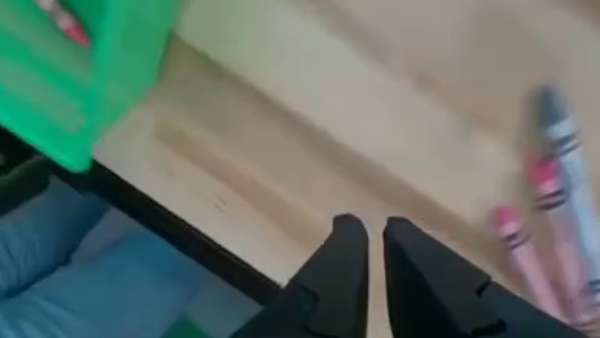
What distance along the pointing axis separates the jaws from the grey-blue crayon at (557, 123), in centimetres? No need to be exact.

Still 7cm.

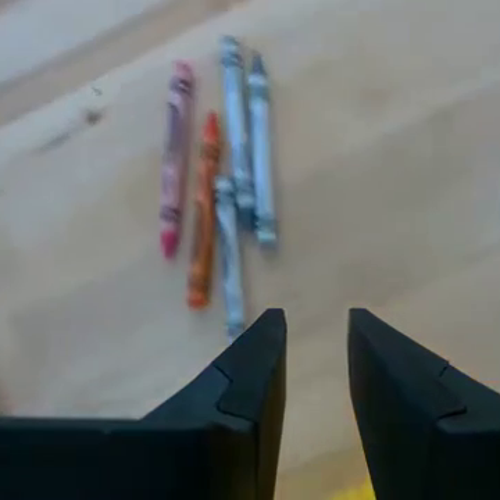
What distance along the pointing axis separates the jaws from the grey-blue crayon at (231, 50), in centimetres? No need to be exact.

Still 13cm.

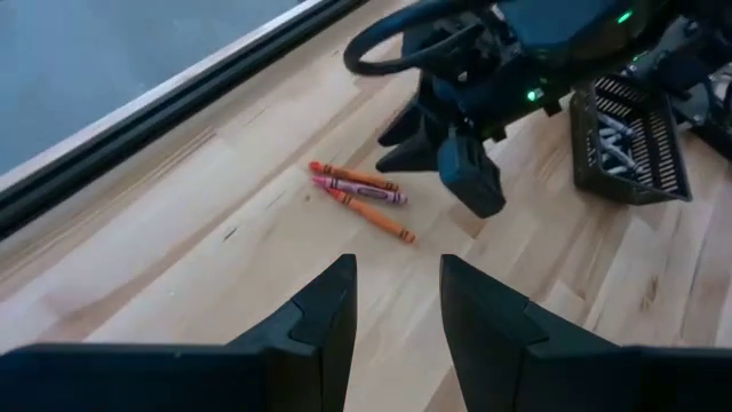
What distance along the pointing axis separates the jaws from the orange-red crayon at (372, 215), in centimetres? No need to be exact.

Still 22cm.

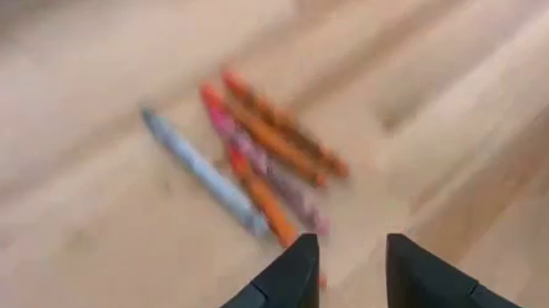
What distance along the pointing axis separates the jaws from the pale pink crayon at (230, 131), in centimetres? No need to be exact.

Still 12cm.

